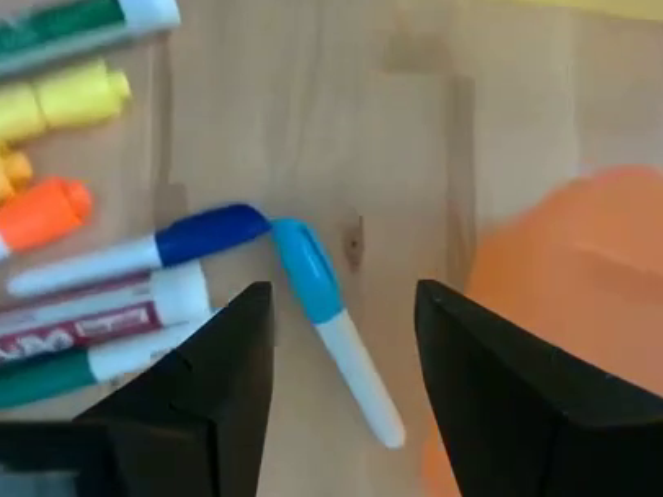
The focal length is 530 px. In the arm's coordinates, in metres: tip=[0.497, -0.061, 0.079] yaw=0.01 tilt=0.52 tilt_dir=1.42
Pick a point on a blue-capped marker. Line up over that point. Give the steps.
Blue-capped marker: pixel (304, 260)
Where the gripper would land: (317, 309)
Offset right in the image ≈ -0.004 m
Offset up in the image ≈ 0.016 m
Image right, in the arm's axes = (cos(yaw), sin(yaw)) = (cos(0.01), sin(0.01)) = (1.000, 0.010)
Image up, in the arm's axes = (-sin(yaw), cos(yaw)) = (-0.010, 1.000)
Move = offset right × image right + offset up × image up = -0.004 × (1.000, 0.010) + 0.016 × (-0.010, 1.000) = (-0.004, 0.016) m
Goal = tip + move = (0.497, -0.061) + (-0.004, 0.016) = (0.493, -0.045) m
Distance to move = √((-0.004)² + 0.016²) = 0.016 m
Lined up before the move (within 0.02 m)? 0.016 < 0.02, so yes
